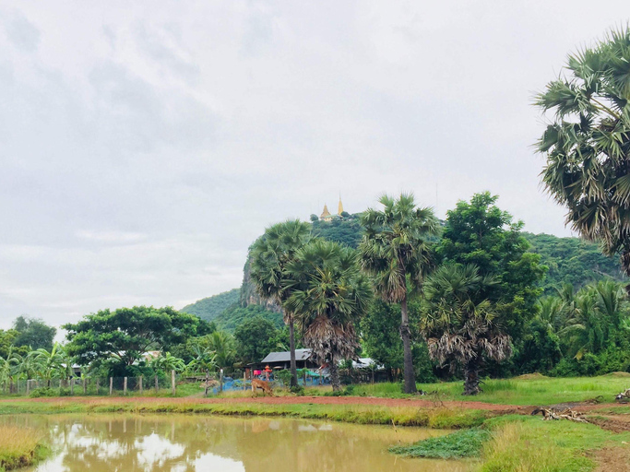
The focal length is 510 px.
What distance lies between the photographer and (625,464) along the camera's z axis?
872cm

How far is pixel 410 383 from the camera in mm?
24496

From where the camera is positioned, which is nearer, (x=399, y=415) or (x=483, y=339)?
(x=399, y=415)

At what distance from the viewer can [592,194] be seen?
15351 mm

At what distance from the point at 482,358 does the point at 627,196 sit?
10.2 m

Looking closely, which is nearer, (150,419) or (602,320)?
(150,419)

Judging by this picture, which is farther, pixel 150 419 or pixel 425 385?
pixel 425 385

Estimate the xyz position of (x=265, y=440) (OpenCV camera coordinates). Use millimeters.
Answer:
(-1611, 6608, 16635)

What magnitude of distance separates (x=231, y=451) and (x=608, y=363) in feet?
84.0

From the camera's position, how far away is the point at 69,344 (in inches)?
1403

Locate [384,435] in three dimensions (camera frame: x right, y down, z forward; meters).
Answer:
(2.11, 6.10, 15.72)

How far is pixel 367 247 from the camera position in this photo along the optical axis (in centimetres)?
2521

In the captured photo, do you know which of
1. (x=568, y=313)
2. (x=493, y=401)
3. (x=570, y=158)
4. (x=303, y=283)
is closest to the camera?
(x=570, y=158)

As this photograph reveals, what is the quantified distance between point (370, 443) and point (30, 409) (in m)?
22.8

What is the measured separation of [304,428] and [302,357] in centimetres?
2280

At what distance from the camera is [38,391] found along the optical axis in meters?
35.3

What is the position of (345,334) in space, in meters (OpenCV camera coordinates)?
(1.62, 5.23, 27.38)

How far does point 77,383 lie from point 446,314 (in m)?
28.3

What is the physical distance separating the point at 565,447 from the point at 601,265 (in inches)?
2491

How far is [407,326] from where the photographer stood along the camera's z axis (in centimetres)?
2484

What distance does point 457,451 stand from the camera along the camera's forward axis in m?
12.1

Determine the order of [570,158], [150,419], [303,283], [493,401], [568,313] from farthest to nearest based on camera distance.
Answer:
[568,313] > [303,283] > [150,419] > [493,401] > [570,158]

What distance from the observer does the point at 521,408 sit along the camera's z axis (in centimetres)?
1605
